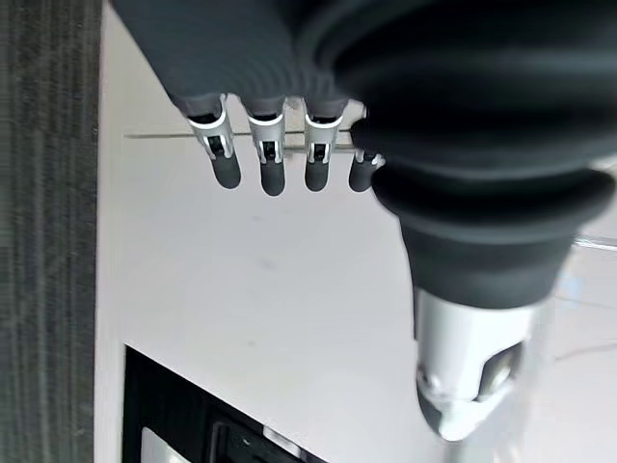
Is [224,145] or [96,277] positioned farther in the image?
[96,277]

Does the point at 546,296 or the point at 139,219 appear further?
the point at 139,219

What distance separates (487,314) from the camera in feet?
0.179

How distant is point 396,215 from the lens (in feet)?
0.201

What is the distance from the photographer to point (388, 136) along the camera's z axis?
5.4 centimetres

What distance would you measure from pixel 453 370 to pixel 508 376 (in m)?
0.012

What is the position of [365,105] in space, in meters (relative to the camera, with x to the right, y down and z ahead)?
(0.010, -0.028, 0.059)

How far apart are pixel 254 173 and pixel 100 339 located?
21.30 inches

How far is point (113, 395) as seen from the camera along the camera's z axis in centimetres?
63.8

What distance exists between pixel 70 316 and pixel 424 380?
2.490 feet

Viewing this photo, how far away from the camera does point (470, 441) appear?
0.957ft

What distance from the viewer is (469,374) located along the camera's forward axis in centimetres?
6.2

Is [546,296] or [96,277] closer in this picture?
[546,296]

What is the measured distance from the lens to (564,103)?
0.130 feet

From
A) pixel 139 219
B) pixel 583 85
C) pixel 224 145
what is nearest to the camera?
pixel 583 85

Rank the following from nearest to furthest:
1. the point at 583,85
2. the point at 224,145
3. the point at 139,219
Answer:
the point at 583,85, the point at 224,145, the point at 139,219

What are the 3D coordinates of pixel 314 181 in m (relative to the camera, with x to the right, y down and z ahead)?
(0.000, -0.040, 0.178)

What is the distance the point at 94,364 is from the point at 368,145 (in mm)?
834

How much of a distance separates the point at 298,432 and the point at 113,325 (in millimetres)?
463

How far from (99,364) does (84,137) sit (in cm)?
47.7

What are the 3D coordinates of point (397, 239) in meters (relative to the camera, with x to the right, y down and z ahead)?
(0.089, -0.009, 0.320)

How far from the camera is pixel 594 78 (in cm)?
3.8

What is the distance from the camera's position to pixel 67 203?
0.576 m
